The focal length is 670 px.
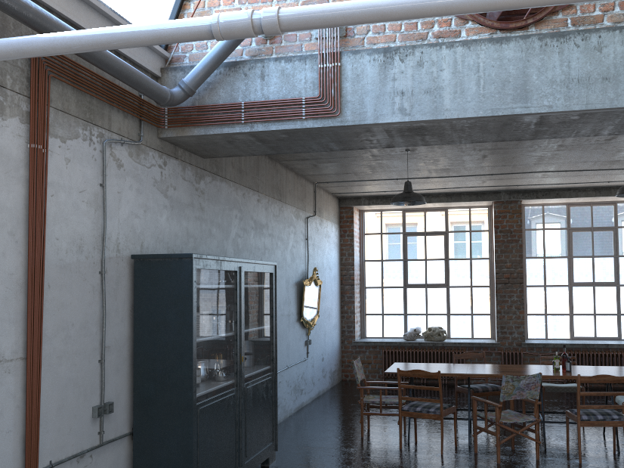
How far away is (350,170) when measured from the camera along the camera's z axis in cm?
1102

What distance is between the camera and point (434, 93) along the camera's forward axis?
575cm

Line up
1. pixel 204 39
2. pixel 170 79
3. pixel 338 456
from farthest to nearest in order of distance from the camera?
1. pixel 338 456
2. pixel 170 79
3. pixel 204 39

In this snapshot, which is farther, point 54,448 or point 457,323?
point 457,323

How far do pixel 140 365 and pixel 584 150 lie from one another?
22.8 ft

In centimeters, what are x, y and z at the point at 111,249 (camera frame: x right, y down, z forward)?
(-164, 12, 552)

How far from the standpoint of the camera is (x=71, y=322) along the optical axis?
4.96 m

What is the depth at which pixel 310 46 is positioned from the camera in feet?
20.3

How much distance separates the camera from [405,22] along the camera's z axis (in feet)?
19.6

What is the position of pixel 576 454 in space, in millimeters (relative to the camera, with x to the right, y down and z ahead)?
(3111, 2592, 7757)

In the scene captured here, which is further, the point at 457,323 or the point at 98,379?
the point at 457,323

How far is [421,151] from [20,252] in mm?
6260

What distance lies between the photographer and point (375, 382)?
933 cm

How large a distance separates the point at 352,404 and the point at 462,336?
4.13 metres

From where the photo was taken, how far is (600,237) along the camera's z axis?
13.8 meters

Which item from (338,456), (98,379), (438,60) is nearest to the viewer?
(98,379)

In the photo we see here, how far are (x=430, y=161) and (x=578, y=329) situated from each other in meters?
6.02

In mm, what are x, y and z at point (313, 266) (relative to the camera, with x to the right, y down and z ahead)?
(35, 588, 12095)

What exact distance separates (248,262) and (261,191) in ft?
8.28

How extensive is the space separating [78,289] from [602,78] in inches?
175

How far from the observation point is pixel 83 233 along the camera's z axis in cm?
515

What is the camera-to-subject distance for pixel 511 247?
1352 cm

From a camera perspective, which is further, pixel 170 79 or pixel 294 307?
pixel 294 307
